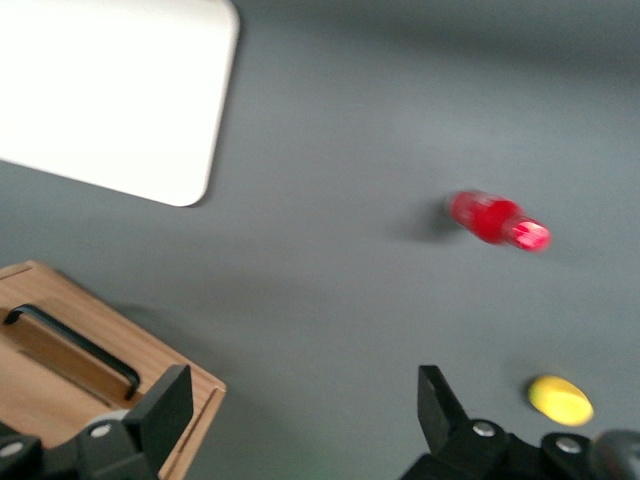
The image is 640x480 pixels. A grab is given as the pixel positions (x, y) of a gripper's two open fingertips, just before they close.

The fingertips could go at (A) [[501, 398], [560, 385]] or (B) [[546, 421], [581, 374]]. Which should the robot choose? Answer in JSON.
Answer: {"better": "B", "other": "finger_hits_object"}

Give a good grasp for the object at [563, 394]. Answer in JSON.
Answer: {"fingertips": [[538, 414], [569, 372]]}

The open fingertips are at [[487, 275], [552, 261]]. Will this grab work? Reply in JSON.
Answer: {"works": false, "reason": "misses"}

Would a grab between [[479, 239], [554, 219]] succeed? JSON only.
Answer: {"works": true}

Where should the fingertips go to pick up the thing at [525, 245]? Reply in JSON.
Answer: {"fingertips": [[503, 255], [538, 210]]}

